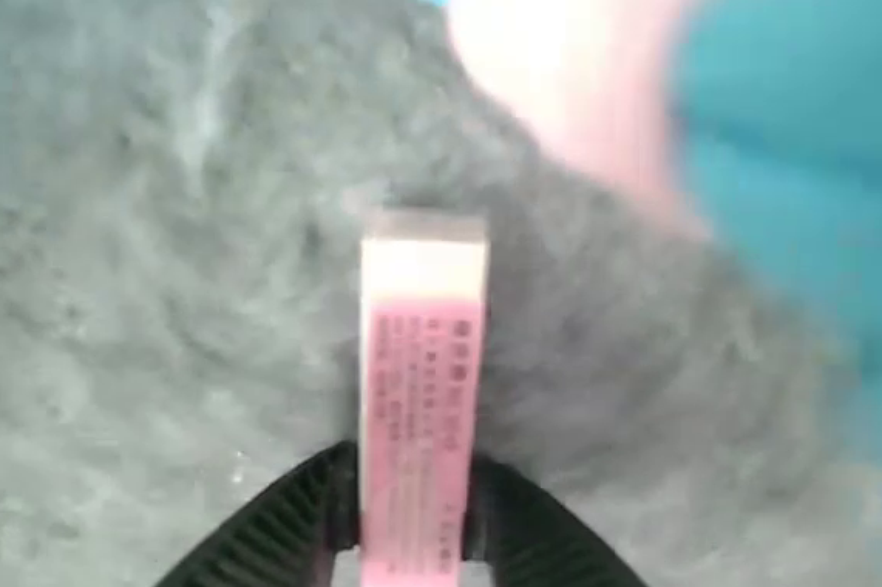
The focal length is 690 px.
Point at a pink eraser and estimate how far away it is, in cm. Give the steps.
Position in the image: (422, 272)
Edges: (361, 402), (474, 403)
Apparent size = sqrt((474 - 361)^2 + (403 - 402)^2) = 113 px
Physical size ≈ 1.5 cm
Distance = focal length * physical size / apparent size = 690 * 1.5 / 113 = 9.2 cm
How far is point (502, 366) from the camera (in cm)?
11.1
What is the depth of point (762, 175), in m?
0.10
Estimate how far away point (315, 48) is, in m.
0.09
